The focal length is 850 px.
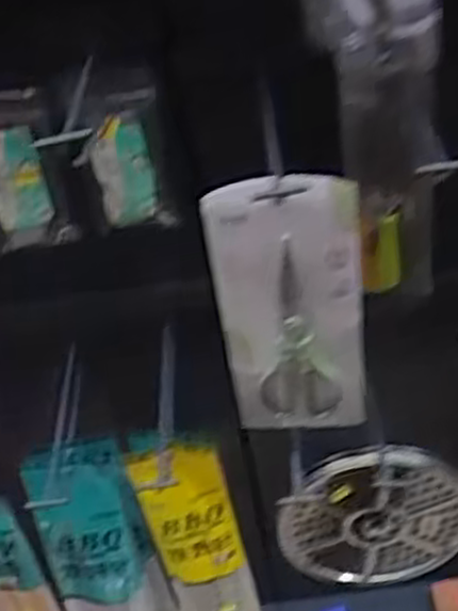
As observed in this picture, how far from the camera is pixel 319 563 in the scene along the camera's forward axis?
97.0 centimetres

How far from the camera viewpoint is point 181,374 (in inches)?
49.41

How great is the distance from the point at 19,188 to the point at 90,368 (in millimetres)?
425

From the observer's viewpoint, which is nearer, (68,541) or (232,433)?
(68,541)

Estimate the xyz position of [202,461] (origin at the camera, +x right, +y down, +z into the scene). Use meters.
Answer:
(-0.028, 0.167, 0.898)

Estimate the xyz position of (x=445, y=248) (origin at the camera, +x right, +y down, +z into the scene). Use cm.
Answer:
(25.3, -6.5, 98.5)

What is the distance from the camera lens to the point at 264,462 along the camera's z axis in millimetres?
1382

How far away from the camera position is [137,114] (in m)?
0.814

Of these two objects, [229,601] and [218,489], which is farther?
[229,601]

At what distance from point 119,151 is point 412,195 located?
312 millimetres

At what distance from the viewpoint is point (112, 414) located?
127.3 centimetres

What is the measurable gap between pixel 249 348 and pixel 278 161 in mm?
193

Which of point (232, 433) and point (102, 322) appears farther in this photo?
point (232, 433)

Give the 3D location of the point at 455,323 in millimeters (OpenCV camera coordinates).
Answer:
(327, 27, 1210)

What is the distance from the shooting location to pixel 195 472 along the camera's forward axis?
90.1cm

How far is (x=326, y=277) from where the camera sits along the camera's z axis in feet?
2.378

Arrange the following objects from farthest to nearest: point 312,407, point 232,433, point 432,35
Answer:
point 232,433 > point 312,407 > point 432,35

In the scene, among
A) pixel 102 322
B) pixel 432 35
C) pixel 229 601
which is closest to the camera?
pixel 432 35

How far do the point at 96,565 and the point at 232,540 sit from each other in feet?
0.517

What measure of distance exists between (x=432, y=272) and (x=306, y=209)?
0.374 meters

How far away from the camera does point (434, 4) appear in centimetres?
54.9

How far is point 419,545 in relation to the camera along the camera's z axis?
955 mm

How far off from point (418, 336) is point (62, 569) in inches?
23.37
